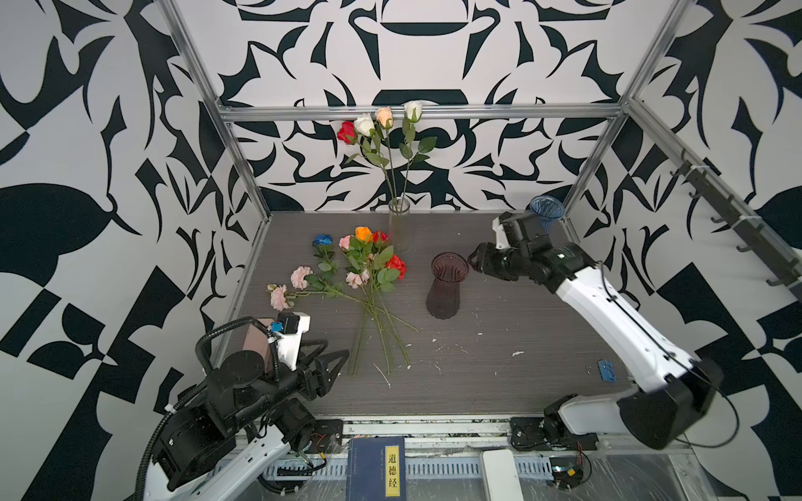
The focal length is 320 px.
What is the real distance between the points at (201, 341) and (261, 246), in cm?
84.9
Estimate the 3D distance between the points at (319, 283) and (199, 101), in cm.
62.2
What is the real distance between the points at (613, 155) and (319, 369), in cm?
108.0
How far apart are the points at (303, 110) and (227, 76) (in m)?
0.21
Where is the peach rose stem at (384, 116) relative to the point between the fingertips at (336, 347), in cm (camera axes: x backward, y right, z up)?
-25.7, 8.1, 56.2
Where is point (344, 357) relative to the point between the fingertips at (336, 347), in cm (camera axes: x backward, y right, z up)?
3.3, 2.1, -0.9
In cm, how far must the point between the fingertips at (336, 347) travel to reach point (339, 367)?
5.2
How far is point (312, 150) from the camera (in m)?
1.08
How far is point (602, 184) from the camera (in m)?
1.08
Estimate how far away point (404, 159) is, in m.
0.95
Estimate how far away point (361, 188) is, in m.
1.20
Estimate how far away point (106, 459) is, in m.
0.58
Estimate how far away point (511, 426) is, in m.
0.76
